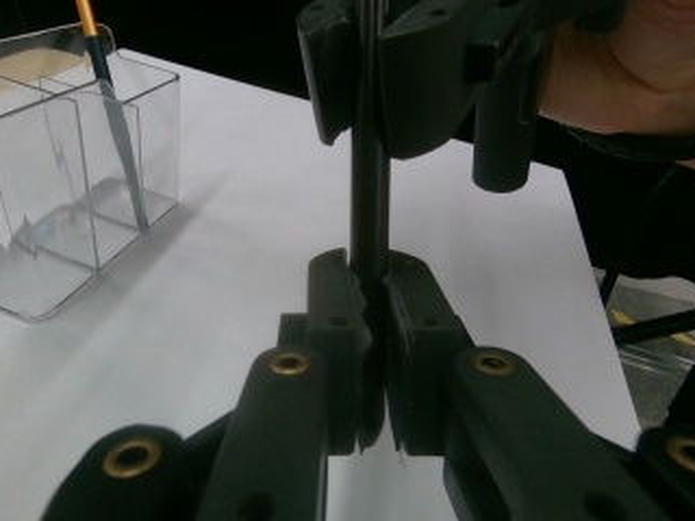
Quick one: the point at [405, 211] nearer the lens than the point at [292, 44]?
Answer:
yep
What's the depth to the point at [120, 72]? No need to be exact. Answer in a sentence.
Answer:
The camera is 27 cm from the point at [120, 72].
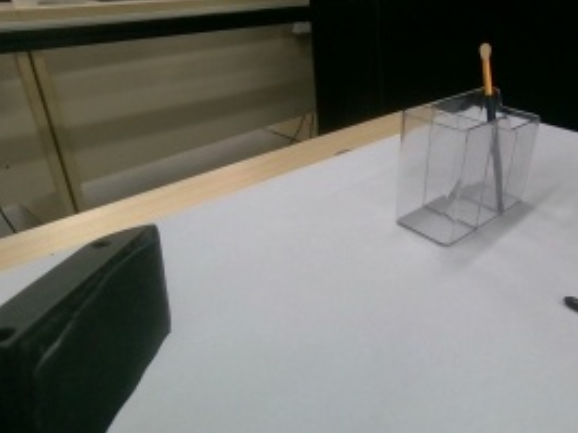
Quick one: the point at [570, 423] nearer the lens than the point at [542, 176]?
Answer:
yep
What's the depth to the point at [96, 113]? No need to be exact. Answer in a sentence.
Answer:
The camera is 147 cm from the point at [96, 113].
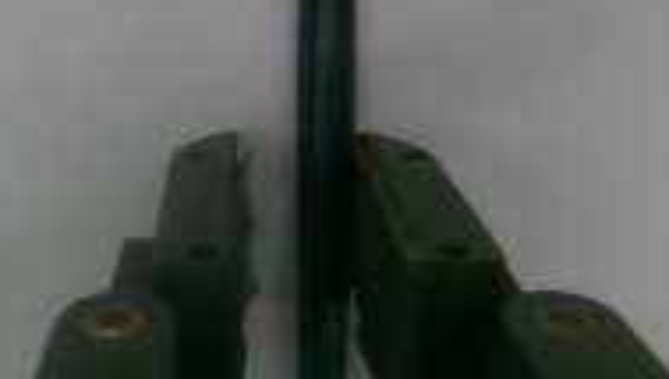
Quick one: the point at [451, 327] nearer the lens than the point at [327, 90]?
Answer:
yep
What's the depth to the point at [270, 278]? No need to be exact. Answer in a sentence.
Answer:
The camera is 10 cm from the point at [270, 278].
